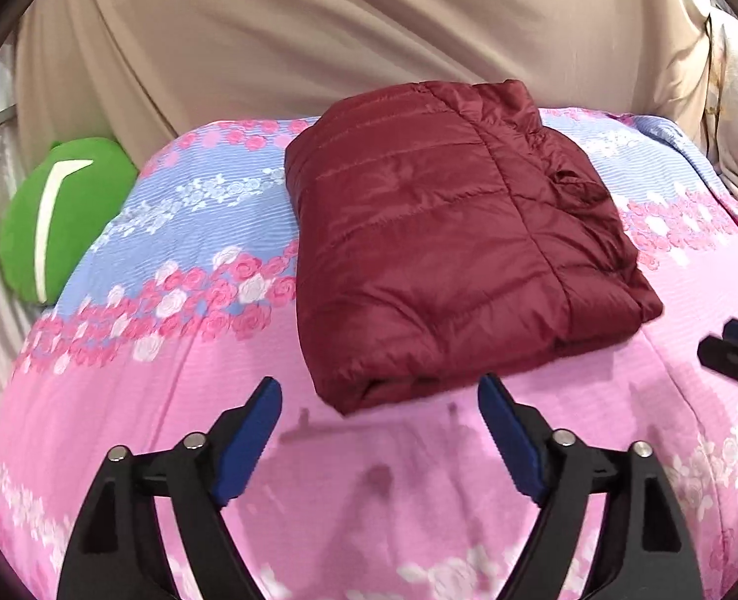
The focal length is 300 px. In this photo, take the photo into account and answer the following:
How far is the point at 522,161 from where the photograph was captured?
19.1 centimetres

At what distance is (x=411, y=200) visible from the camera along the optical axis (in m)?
0.180

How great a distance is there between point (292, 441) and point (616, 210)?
11.11 inches

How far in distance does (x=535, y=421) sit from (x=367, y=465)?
0.368 feet

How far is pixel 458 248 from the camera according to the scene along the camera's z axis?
161 millimetres

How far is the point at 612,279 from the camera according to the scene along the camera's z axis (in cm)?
14.9

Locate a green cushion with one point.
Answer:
(53,220)

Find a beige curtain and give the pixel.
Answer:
(329, 39)

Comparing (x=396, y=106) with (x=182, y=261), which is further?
(x=182, y=261)

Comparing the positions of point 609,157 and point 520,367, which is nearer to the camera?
point 520,367

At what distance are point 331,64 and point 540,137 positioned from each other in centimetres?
30.5

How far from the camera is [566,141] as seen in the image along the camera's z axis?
0.202 metres

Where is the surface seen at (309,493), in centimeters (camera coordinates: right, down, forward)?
(-3.6, 11.4, 15.1)

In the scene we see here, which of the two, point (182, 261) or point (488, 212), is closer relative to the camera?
point (488, 212)

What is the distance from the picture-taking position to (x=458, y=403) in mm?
176

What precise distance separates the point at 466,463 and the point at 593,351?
12.7 cm

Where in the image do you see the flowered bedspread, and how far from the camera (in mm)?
(172, 378), 218 mm

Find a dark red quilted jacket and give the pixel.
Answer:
(442,241)

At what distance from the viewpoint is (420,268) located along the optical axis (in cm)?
15.8

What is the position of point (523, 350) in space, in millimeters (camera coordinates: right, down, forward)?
(82, 27, 146)

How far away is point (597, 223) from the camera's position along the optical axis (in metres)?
0.164
